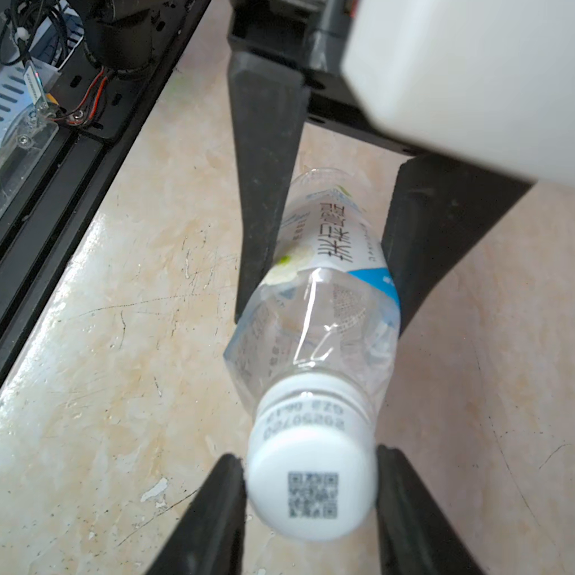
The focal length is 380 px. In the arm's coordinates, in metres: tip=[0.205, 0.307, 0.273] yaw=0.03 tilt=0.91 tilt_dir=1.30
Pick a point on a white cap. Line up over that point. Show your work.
White cap: at (311, 487)
Where the gripper would land: (310, 472)
Gap right in the image ≈ -0.004 m
Gap up in the image ≈ -0.001 m
Image right, in the arm's axes = (cos(yaw), sin(yaw)) = (cos(0.03), sin(0.03)) = (1.000, 0.030)
Image up, in the arm's axes = (-sin(yaw), cos(yaw)) = (-0.030, 1.000)
Move = gap right × image right + gap up × image up = -0.004 × (1.000, 0.030) + (-0.001) × (-0.030, 1.000) = (-0.004, -0.001) m
Target = tip + move = (0.205, 0.307) + (-0.004, -0.001) = (0.201, 0.306) m
Length of the move = √((-0.004)² + (-0.001)²) = 0.004 m
Lined up already (within 0.02 m)? 0.004 < 0.02, so yes
